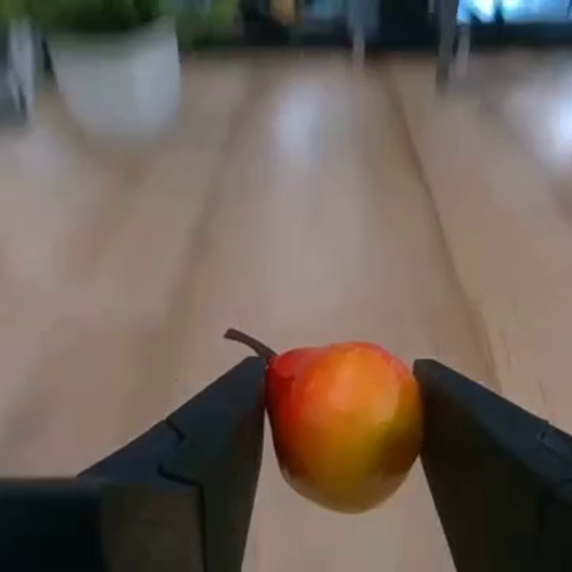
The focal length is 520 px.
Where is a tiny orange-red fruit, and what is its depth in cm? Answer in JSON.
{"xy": [343, 421], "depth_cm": 8.3}
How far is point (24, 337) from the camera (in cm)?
22.7
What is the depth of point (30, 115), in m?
0.438
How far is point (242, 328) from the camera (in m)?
0.228
